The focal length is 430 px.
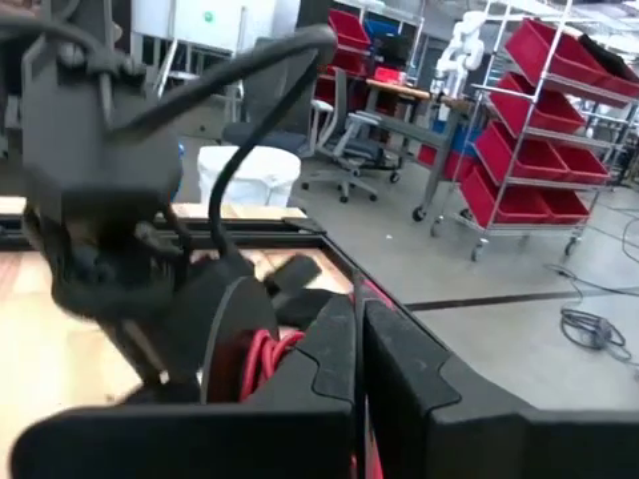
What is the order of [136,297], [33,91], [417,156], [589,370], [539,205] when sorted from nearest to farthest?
[33,91]
[136,297]
[589,370]
[539,205]
[417,156]

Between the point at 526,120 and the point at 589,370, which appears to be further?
the point at 526,120

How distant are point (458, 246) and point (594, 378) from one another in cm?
135.1

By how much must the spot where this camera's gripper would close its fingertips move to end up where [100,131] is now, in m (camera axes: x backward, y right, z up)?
(-0.071, -0.103, 0.065)

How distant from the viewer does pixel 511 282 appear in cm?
273.9

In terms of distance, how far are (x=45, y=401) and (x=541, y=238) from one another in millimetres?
3978

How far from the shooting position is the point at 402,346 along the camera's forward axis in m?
0.077

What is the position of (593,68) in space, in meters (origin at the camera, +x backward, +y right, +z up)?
(-2.758, 1.764, 1.103)

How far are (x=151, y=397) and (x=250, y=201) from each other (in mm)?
1550

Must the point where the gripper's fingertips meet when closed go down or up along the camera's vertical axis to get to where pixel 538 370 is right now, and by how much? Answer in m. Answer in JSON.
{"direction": "down", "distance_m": 0.566}

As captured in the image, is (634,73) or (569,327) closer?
(569,327)

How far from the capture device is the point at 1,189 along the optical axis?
7.079ft

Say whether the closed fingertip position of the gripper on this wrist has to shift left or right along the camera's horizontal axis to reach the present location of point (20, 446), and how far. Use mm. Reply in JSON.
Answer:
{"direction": "left", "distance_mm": 35}

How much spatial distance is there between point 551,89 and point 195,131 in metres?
3.322

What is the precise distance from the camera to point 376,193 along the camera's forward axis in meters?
3.692

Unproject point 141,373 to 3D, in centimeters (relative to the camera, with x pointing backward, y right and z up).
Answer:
(-23.6, -9.8, -7.4)

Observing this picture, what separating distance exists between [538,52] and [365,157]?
1.469 metres

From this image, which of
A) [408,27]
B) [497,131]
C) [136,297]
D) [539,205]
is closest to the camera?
[136,297]

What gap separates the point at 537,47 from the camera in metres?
2.626

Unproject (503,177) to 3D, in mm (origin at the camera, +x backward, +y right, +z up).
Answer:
(-2809, 1204, 404)

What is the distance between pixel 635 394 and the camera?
187.8 cm

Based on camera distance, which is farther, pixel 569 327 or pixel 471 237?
pixel 471 237

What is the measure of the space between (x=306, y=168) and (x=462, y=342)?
2348 mm

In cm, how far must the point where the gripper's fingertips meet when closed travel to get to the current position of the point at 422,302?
223.3

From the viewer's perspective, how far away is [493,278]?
2724 mm

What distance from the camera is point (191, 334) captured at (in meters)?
0.206

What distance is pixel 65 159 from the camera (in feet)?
0.565
